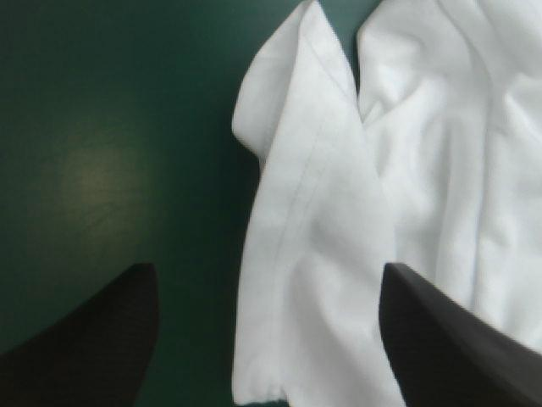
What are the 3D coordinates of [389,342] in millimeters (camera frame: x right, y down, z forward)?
(32, 43, 112)

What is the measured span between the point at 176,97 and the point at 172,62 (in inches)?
0.56

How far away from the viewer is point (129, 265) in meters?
0.190

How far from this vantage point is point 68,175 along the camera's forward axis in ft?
0.602

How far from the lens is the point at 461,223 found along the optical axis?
18.5 centimetres

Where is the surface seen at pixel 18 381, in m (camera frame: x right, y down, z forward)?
(-0.038, 0.030, 0.064)

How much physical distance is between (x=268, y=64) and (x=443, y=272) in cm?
12.0

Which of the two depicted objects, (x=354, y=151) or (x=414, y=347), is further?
(x=354, y=151)

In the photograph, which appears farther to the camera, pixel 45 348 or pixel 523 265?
pixel 523 265

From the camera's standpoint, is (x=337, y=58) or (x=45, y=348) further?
(x=337, y=58)

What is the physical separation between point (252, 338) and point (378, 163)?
0.307ft

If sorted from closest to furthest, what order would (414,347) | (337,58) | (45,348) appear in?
(45,348) → (414,347) → (337,58)

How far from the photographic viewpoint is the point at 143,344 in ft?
0.352

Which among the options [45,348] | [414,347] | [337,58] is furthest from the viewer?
[337,58]

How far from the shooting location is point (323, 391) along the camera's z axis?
19.1 cm

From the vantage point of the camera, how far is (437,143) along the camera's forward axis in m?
0.180

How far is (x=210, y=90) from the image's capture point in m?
0.177

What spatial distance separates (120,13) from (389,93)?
4.55 inches

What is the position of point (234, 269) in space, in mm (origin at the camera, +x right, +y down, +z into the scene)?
(-15, 39, 191)

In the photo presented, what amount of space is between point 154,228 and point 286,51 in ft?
0.313

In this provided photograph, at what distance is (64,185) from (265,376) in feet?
0.400

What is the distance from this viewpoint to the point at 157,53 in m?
0.175

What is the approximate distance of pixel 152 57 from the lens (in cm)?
17.5
